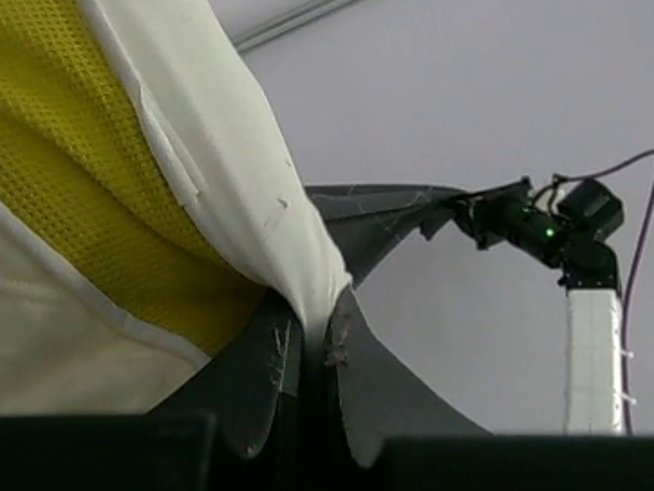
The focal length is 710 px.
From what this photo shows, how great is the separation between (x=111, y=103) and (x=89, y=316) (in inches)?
1.58

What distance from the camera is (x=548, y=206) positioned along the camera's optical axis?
92.0cm

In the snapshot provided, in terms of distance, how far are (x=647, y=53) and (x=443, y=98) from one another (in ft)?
1.084

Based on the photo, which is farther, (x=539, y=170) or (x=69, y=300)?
(x=539, y=170)

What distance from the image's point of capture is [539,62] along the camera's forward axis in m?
1.176

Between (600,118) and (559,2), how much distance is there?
0.217 meters

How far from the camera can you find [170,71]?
115mm

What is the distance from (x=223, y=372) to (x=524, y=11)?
1.230 m

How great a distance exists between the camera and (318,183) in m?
1.267

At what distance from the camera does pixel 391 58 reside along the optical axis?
1264 millimetres

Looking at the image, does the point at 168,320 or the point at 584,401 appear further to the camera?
the point at 584,401

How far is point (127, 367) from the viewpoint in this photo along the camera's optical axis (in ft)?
0.438

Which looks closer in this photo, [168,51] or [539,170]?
[168,51]

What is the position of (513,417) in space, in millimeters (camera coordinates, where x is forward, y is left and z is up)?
(1092, -283, -260)

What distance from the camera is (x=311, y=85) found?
1307 mm

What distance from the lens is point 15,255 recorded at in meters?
0.123

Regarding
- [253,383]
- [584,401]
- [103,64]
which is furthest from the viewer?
[584,401]

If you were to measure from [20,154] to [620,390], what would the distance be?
0.770 meters

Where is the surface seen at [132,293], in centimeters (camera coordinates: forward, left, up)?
(12.7, 3.5, -0.9)

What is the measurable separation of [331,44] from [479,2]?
0.910 ft

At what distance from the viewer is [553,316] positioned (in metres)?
1.098

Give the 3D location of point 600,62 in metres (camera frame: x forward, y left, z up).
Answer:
(1.142, -0.446, 0.299)

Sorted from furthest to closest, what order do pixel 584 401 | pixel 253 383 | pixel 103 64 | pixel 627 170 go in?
pixel 627 170
pixel 584 401
pixel 103 64
pixel 253 383
